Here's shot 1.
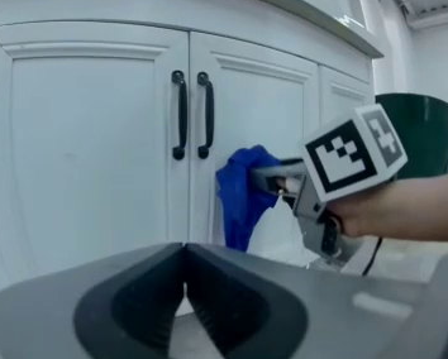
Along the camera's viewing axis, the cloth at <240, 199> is 28.0 centimetres out.
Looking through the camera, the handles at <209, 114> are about 23.9 centimetres away.
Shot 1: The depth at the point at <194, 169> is 27.2 centimetres.
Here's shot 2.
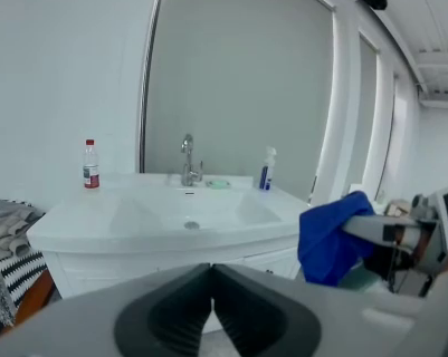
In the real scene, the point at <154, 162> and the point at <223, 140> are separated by 45.8 centimetres, point to point.
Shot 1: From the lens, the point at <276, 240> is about 41.0 centimetres away.
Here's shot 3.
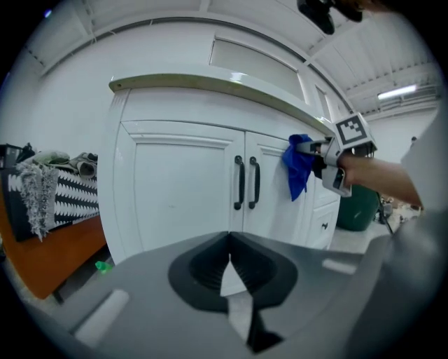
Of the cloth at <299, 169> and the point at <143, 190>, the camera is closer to the point at <143, 190>.
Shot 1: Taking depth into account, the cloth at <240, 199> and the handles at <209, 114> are 12.7 centimetres apart.
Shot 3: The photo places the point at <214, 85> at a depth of 19.3 centimetres.
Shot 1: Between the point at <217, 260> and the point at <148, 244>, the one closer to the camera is the point at <217, 260>.
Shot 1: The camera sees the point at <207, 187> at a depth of 29.0 centimetres.
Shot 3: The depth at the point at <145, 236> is 18.0 centimetres.
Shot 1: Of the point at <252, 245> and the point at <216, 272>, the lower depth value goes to the point at <216, 272>.
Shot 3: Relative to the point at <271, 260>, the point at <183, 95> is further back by 13.8 centimetres.
